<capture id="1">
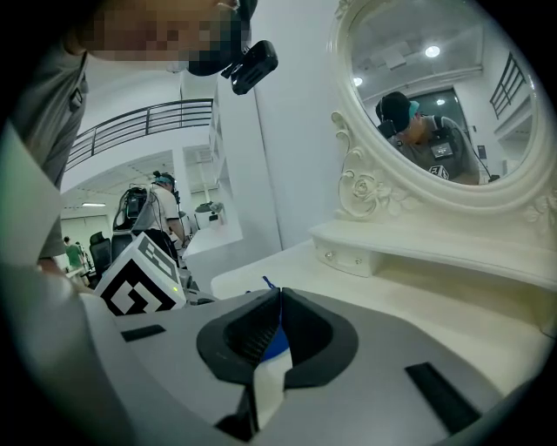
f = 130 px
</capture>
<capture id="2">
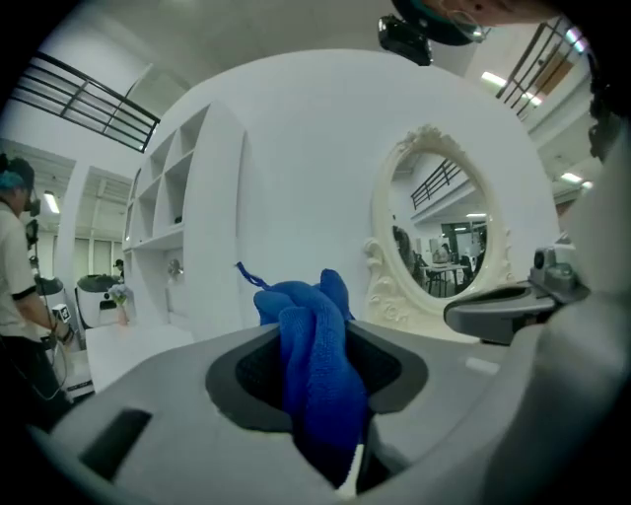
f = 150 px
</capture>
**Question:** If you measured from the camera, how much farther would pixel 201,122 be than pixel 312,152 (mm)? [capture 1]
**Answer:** 1879 millimetres.

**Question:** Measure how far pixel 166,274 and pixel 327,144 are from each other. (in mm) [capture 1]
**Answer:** 558 millimetres.

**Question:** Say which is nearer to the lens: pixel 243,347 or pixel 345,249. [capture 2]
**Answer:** Pixel 243,347.

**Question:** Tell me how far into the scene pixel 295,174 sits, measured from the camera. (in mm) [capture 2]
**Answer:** 620 millimetres.

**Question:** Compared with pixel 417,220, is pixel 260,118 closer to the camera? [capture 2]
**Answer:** No.

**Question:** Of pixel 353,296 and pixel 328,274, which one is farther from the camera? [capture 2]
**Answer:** Pixel 353,296.

